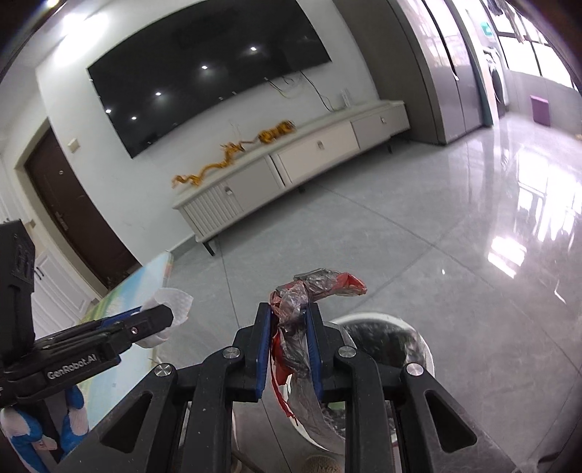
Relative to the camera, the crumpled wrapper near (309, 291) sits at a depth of 12.9 cm.
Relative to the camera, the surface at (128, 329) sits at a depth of 11.2 cm.
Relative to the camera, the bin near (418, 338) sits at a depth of 29.2 cm.
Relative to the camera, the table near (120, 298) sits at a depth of 41.2 cm.
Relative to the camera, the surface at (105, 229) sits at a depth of 176.3 cm.
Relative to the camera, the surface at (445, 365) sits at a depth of 42.7 cm.
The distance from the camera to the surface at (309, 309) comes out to 11.6 cm.
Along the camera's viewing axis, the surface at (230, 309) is 94.1 cm out.
